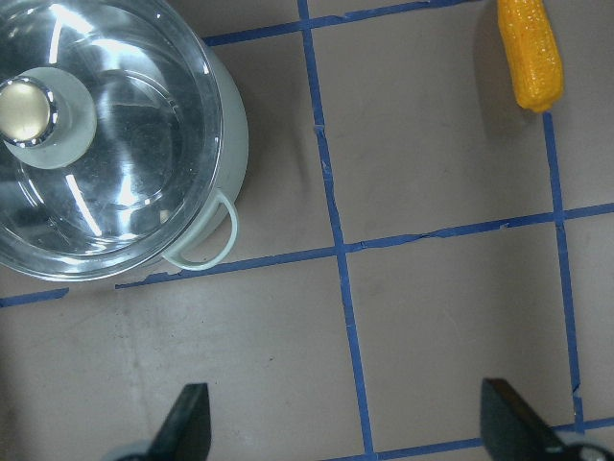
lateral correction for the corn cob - Right.
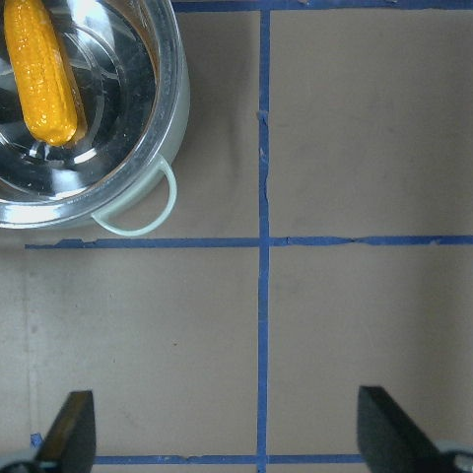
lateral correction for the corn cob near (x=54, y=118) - Left.
